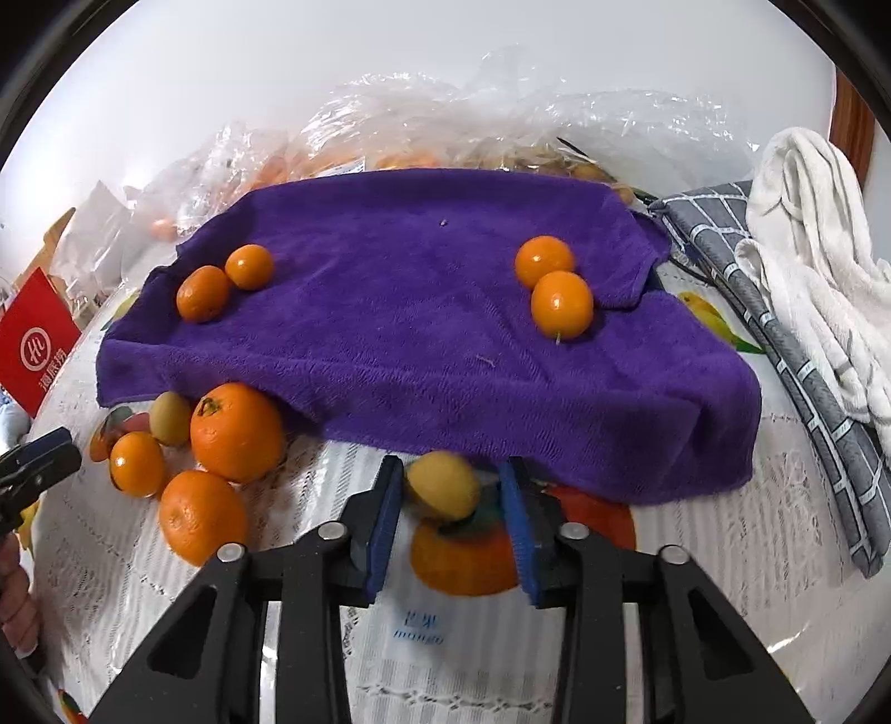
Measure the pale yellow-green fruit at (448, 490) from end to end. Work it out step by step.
Physical size ~ 2.6 cm
Endpoints: (423, 455), (468, 516)
Size in the image = sqrt((468 - 423)**2 + (516 - 455)**2) = 76 px
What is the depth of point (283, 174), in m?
0.272
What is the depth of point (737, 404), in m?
0.098
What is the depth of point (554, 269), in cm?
16.4
